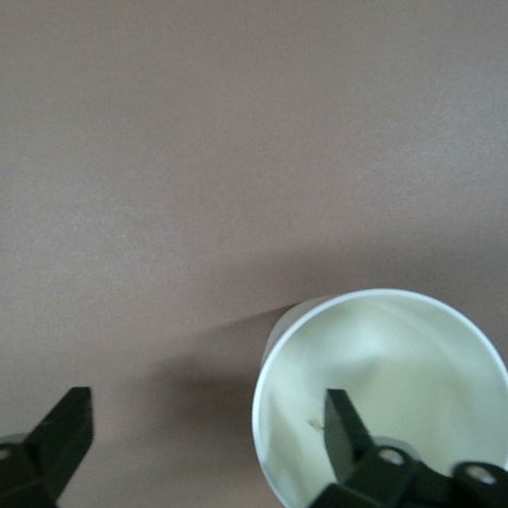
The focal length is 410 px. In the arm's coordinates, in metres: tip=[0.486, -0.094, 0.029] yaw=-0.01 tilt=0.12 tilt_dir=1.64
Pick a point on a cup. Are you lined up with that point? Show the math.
Cup: at (384, 393)
Going straight down, the gripper lands at: (214, 387)
Gap right in the picture: about 0.079 m
Gap up in the picture: about -0.001 m
Picture right, in the arm's axes = (cos(yaw), sin(yaw)) = (cos(-0.01), sin(-0.01)) = (1.000, -0.010)
Picture up, in the arm's axes = (-sin(yaw), cos(yaw)) = (0.010, 1.000)
Move = gap right * picture right + gap up * picture up = 0.079 * (1.000, -0.010) + (-0.001) * (0.010, 1.000) = (0.079, -0.002) m
Target = tip + move = (0.486, -0.094) + (0.079, -0.002) = (0.565, -0.096) m
Distance to move = sqrt(0.079^2 + (-0.002)^2) = 0.079 m
Lined up (within 0.02 m)? 0.079 >= 0.02, so no
